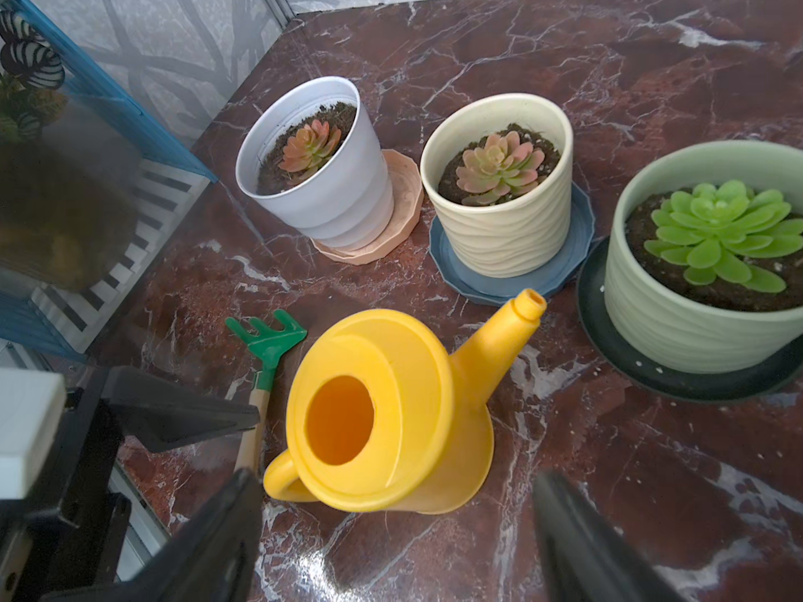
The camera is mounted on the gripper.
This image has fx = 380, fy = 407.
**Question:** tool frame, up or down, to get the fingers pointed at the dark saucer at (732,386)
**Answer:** down

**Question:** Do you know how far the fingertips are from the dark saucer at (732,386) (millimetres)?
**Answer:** 241 mm

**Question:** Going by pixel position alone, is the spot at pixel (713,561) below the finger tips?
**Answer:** yes

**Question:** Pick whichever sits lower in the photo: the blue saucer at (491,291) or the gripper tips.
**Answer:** the gripper tips

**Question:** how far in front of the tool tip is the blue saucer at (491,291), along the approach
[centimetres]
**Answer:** 21.4 cm

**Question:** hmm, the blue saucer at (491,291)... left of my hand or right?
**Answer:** right

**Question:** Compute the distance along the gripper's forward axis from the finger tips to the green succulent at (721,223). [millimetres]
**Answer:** 125 mm

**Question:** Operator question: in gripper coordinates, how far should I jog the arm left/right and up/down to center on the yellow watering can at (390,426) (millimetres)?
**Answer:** 3 mm to the left, 54 mm down

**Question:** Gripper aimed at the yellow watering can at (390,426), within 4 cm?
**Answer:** no

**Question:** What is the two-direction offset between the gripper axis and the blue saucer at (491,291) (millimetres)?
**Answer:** 79 mm to the right, 69 mm down

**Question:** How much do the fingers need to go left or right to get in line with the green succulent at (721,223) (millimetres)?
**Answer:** 170 mm to the right

